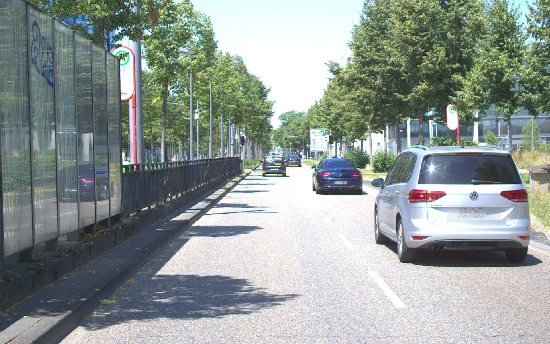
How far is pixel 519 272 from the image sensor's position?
13043 millimetres

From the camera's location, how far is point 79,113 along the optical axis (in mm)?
12476

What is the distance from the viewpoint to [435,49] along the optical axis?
153ft

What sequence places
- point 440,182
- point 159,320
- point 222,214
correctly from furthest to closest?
point 222,214 > point 440,182 > point 159,320

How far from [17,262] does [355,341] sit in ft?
11.1

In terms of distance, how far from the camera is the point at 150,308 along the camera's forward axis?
9.93 metres

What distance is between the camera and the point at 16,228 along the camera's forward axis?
9364 mm

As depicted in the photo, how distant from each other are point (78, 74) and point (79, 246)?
2153 millimetres

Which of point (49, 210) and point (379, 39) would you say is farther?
point (379, 39)

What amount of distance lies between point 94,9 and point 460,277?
7.90 meters

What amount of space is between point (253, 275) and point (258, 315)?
122 inches

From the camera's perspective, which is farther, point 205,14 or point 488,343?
point 205,14

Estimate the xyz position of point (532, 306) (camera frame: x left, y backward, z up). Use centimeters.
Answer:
(-268, -1015, -141)

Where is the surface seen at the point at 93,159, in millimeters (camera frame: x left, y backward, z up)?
(2440, -13323, 121)

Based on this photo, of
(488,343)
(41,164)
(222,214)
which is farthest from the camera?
(222,214)

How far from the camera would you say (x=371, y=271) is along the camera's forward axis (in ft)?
42.7

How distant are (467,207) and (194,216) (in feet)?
35.3

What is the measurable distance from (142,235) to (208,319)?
7.48 metres

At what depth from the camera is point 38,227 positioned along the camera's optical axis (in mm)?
10173

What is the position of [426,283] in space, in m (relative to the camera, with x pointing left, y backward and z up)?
(-1.88, -12.07, -1.40)

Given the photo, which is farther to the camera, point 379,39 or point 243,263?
point 379,39

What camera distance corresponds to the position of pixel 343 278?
12.4m

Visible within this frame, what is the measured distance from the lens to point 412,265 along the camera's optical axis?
1322 cm
